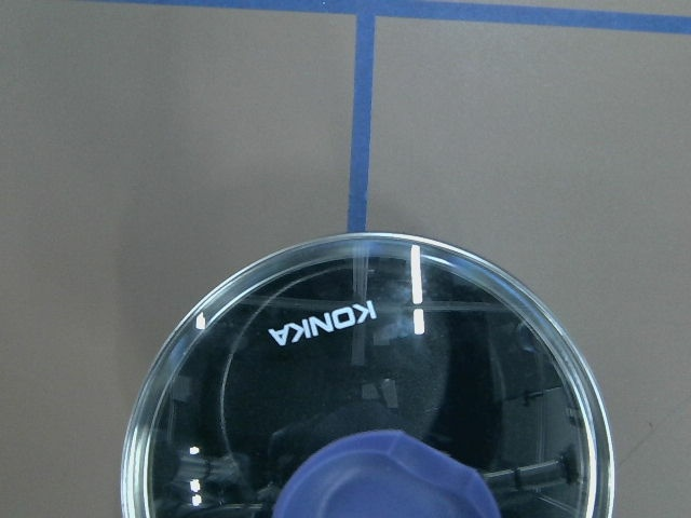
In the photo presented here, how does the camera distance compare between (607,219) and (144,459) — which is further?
(607,219)

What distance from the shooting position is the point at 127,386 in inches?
10.52

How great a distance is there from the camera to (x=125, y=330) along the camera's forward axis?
10.53 inches

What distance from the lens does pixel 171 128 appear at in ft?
0.882

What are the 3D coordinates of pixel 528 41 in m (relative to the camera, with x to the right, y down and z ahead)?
(0.100, -0.121, 0.274)

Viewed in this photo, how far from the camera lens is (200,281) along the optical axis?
269 millimetres

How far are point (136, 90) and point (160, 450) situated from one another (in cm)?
18.4

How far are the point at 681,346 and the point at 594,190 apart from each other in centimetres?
10.0

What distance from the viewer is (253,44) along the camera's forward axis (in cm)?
27.0

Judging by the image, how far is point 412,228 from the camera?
0.896ft

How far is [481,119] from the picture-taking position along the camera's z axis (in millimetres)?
274

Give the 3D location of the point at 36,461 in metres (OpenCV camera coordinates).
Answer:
(-0.165, 0.107, 0.266)

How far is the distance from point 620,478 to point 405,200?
0.194 metres

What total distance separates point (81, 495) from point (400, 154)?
25.0 cm

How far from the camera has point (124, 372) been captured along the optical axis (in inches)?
10.52

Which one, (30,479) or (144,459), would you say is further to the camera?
(30,479)

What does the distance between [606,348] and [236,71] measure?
25.1 cm

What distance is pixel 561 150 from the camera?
0.275m

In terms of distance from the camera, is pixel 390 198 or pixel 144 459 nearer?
pixel 144 459

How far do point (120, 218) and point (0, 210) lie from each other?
6.4 centimetres

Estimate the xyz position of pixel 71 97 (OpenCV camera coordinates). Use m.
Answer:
(-0.146, -0.088, 0.268)
